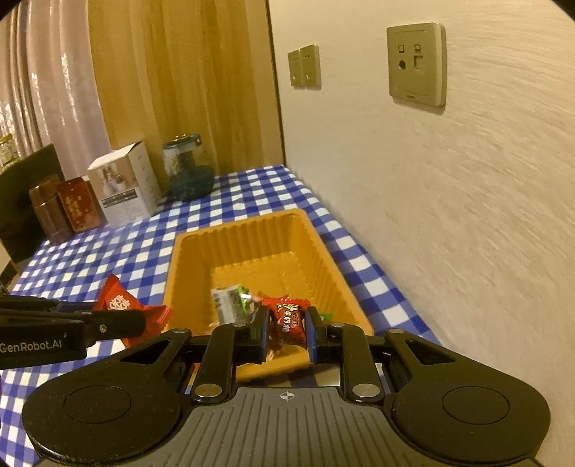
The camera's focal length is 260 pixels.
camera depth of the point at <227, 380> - 6.1 cm
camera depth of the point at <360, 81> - 30.7 cm
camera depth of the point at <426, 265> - 28.8 cm
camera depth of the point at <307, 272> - 39.1 cm
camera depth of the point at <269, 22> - 55.2 cm
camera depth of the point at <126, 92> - 55.2 cm
